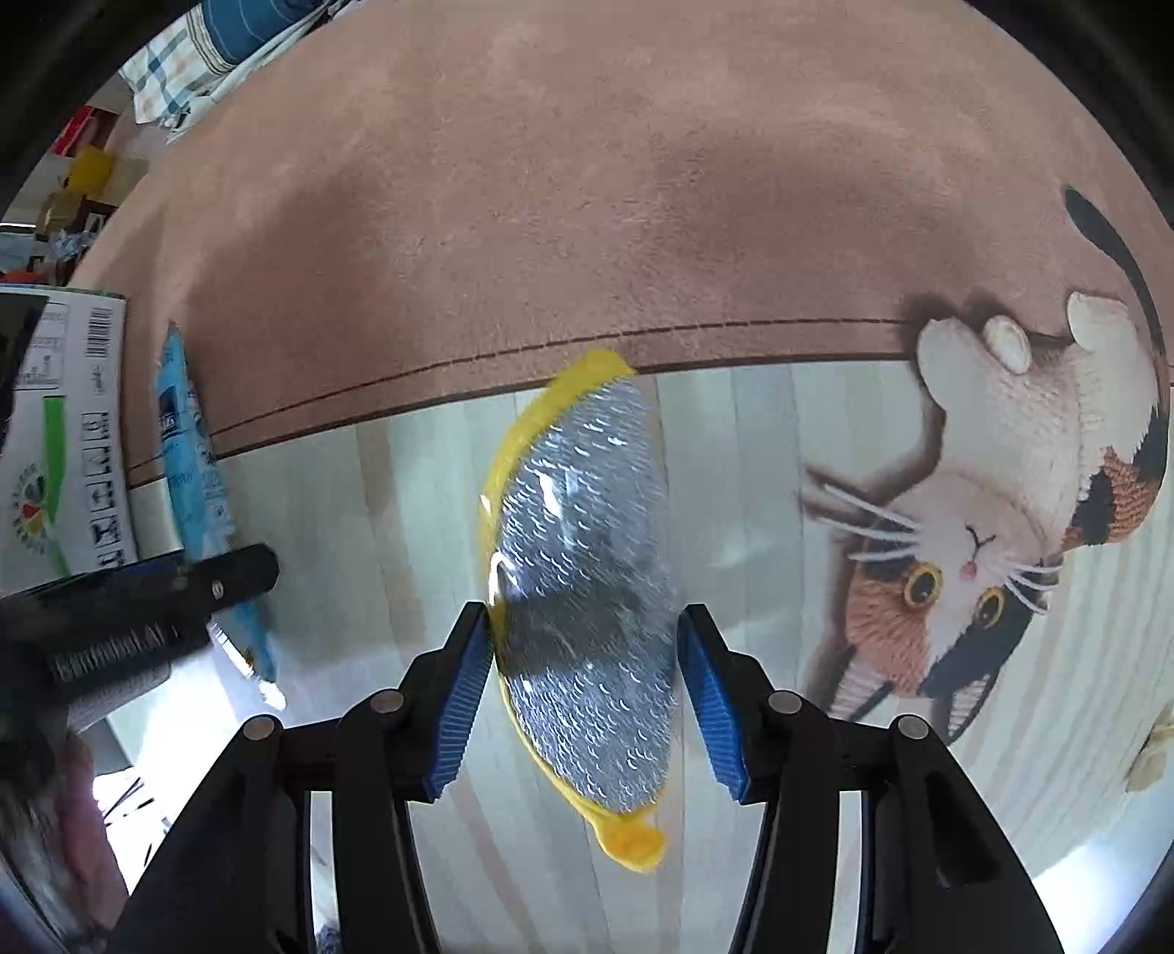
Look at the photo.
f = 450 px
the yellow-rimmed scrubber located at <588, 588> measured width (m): 0.050
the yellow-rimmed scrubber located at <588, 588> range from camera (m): 0.113
